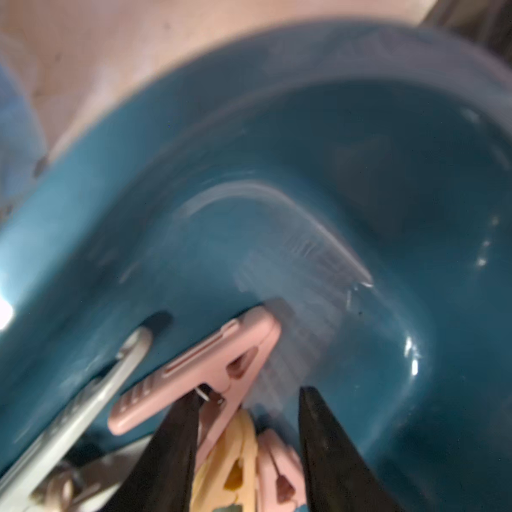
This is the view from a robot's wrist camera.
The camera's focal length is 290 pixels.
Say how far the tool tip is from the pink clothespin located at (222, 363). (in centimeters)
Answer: 2.0
